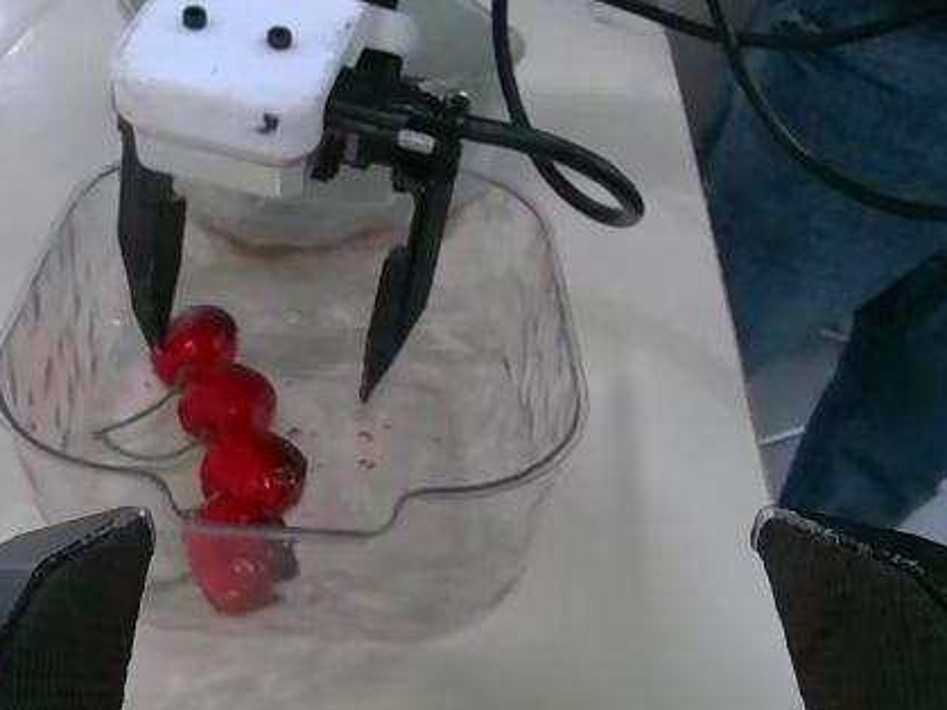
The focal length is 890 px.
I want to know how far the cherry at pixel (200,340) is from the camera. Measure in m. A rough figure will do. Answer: 0.31 m
